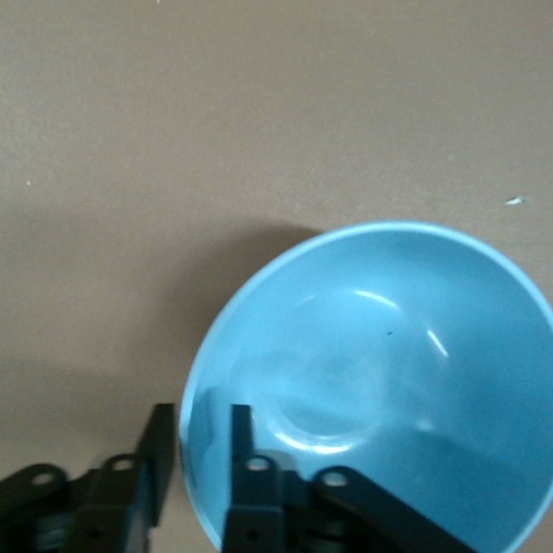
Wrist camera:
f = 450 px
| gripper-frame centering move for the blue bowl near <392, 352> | 7.5 centimeters to the right; 3.2 centimeters up |
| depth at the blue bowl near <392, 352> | 17.8 centimeters |
